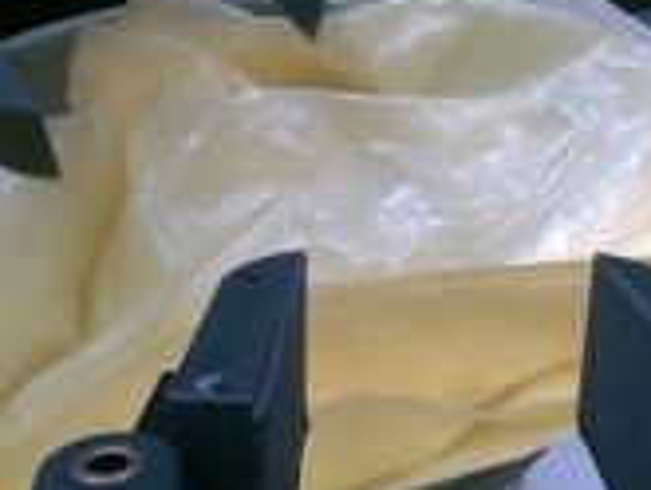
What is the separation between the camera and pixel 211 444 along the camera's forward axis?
72mm

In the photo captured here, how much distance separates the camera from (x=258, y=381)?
7.4cm

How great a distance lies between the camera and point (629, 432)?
0.286 feet

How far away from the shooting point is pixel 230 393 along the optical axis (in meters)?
0.072

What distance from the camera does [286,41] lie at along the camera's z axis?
0.820 feet

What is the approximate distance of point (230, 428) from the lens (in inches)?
2.82

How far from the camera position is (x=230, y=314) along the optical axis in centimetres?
8.7
